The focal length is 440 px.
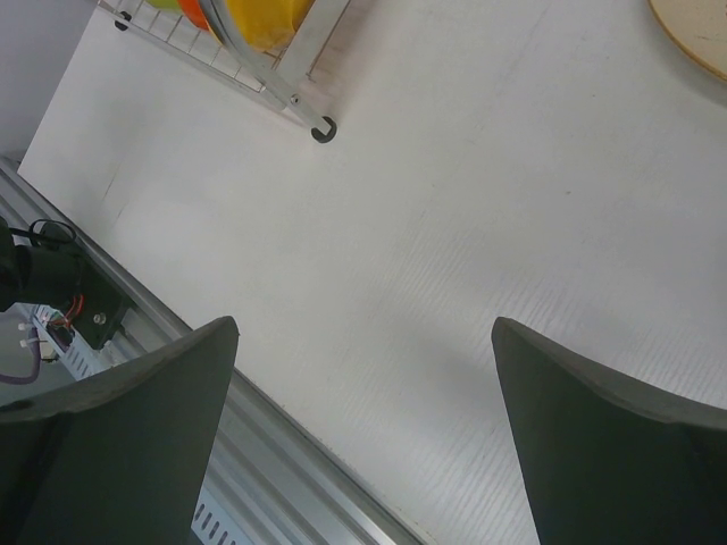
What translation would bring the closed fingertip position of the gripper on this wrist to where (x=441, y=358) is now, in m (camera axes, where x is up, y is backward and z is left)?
(-0.041, -0.178, -0.058)

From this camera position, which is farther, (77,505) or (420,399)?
(420,399)

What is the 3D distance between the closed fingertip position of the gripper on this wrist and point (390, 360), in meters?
0.202

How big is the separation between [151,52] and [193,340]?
567mm

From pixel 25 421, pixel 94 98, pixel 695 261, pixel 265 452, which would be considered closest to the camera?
pixel 25 421

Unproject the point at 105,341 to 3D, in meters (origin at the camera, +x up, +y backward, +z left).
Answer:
(-0.067, -0.470, 0.277)

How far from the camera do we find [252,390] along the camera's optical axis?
397mm

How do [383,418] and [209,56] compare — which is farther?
[209,56]

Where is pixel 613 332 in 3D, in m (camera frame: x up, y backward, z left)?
(-0.034, -0.282, -0.160)

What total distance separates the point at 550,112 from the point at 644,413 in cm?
30.4

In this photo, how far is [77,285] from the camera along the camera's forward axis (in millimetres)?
493

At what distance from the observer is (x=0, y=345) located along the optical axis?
0.570 m

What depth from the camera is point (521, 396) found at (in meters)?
0.122

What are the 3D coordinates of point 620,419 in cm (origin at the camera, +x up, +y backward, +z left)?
(-2.4, -7.5, -4.4)

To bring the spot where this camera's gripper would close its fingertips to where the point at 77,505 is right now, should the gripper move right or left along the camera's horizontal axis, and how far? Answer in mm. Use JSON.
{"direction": "left", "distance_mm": 45}

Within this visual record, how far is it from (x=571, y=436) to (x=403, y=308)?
10.02 inches

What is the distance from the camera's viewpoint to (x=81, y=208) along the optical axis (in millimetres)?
557

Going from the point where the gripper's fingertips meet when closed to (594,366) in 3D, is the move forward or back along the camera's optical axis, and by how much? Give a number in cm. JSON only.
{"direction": "back", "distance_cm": 5.0}

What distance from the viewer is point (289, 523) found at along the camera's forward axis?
357mm

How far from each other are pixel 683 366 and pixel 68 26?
32.71 inches

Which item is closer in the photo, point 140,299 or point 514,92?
point 514,92

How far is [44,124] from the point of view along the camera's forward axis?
24.83 inches

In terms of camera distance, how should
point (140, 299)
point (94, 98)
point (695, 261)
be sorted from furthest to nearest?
point (94, 98), point (140, 299), point (695, 261)

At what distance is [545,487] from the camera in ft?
0.348

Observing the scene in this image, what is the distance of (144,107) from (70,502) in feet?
1.870

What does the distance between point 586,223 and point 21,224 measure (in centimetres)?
70.3

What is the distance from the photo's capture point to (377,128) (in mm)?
384
